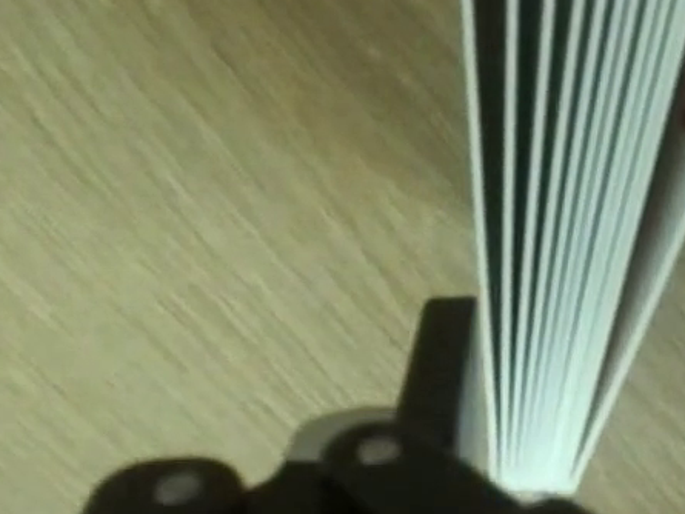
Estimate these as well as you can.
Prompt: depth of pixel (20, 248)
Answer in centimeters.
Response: 28.2 centimeters

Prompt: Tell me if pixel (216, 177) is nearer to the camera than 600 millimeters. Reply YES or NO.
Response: YES

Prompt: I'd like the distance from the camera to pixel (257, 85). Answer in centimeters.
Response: 25.8 centimeters

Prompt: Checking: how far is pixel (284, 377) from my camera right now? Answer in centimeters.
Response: 29.1 centimeters

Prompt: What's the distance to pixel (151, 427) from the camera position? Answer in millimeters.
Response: 301 millimeters

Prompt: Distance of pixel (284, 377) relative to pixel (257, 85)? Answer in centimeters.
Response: 7.6 centimeters

